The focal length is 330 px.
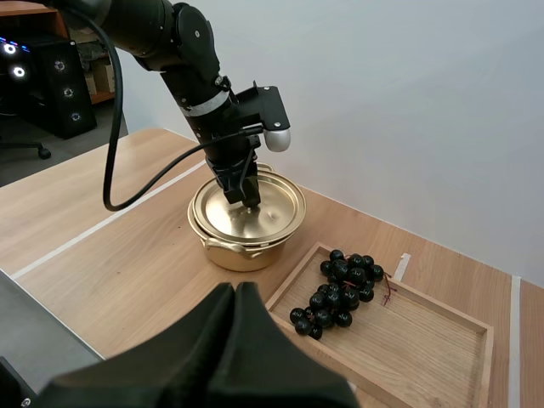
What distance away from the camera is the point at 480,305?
479 millimetres

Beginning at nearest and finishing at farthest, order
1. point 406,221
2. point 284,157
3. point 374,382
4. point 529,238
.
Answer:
point 374,382, point 529,238, point 406,221, point 284,157

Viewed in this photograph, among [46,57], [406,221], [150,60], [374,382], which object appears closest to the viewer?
[150,60]

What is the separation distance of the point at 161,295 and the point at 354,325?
0.262 m

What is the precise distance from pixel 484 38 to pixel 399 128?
6.08 inches

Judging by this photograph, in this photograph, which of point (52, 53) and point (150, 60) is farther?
point (52, 53)

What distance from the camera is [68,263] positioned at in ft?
1.564

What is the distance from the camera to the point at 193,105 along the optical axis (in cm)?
34.6

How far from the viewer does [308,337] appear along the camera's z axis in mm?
391

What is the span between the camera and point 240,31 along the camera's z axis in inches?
22.47

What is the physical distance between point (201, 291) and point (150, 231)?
0.154 m

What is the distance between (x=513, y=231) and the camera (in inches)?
19.61

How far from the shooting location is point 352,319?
0.400m

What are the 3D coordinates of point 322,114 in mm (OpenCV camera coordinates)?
(81, -161, 571)

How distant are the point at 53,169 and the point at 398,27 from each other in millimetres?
671

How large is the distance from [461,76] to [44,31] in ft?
8.184

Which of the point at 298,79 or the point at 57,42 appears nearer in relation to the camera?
the point at 298,79

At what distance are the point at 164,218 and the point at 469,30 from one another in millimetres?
520

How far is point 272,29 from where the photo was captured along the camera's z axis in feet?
1.768

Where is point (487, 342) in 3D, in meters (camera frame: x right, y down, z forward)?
(0.263, 0.170, 0.406)

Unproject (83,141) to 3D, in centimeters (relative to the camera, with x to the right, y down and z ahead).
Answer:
(-125.3, -42.7, 212.9)

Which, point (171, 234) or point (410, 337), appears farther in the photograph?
point (171, 234)

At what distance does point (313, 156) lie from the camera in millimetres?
628
